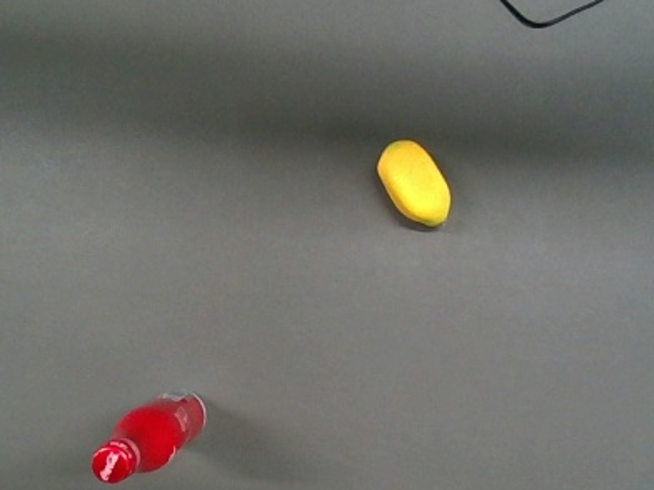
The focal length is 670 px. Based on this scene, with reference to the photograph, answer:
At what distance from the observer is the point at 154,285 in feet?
2.08

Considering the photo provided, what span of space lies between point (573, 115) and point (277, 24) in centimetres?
29.1

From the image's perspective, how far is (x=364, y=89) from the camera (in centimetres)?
64.1

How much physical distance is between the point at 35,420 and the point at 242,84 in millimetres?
381

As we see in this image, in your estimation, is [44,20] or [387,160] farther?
[44,20]

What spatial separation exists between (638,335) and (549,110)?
229 millimetres

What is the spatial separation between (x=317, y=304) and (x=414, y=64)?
24.5 centimetres

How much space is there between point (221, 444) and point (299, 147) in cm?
29.6

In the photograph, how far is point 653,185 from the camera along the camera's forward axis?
62.9 cm

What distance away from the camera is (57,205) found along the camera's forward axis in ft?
2.10

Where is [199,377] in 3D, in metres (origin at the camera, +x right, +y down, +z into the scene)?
(-0.123, 0.128, 0.632)

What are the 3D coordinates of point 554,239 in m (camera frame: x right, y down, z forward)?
(0.215, -0.005, 0.628)

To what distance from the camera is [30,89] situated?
64.6 centimetres

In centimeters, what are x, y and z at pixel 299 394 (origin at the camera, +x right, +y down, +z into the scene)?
(-2.6, 14.4, 62.8)

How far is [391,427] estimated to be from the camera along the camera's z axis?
24.65 inches

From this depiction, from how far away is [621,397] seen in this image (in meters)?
0.62

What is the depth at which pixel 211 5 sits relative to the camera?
64.6cm

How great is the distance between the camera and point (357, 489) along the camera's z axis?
0.62 m

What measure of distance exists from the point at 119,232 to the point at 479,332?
14.06 inches
